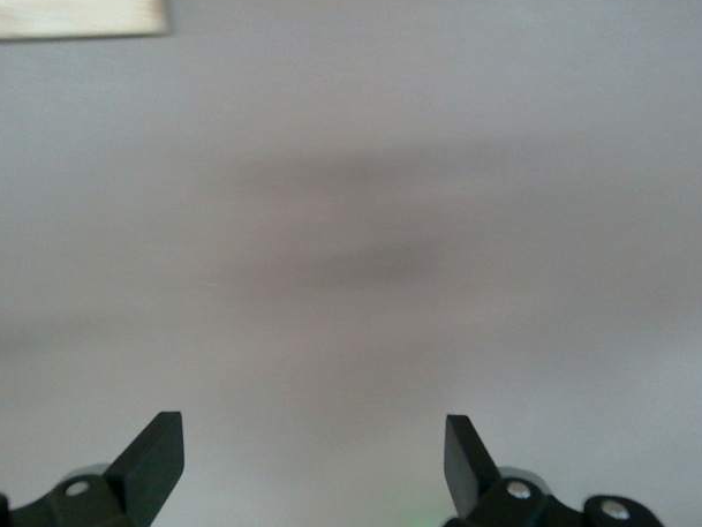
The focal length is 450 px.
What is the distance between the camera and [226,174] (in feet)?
1.223

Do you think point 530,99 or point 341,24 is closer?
point 341,24

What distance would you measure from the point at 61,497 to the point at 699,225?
634mm

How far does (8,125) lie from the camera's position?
0.324 m

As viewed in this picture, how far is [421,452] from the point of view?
0.532 m

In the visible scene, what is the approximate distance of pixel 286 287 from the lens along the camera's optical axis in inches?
16.52

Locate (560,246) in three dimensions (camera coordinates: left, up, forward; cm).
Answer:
(-22.5, 1.9, 47.8)

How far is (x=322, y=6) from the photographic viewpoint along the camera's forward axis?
0.347 metres

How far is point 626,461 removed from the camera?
0.633 m

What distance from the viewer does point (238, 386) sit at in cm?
44.4

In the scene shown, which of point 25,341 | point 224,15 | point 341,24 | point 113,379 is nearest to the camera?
point 224,15

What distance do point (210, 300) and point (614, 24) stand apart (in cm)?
45.1

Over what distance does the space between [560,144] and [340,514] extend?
484 millimetres

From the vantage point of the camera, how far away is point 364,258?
42.9 cm

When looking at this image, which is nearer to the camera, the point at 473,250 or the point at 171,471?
the point at 171,471

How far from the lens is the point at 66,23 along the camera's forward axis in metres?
0.308

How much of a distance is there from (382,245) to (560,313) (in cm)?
23.8

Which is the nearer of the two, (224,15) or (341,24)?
(224,15)

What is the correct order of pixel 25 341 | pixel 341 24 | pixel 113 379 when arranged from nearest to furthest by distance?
pixel 341 24 → pixel 25 341 → pixel 113 379

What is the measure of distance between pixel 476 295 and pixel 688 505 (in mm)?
580

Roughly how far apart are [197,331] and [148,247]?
90 millimetres

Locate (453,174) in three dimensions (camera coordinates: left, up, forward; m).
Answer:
(-0.097, 0.084, 0.421)

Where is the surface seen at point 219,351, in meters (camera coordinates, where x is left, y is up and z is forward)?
(0.126, -0.084, 0.426)
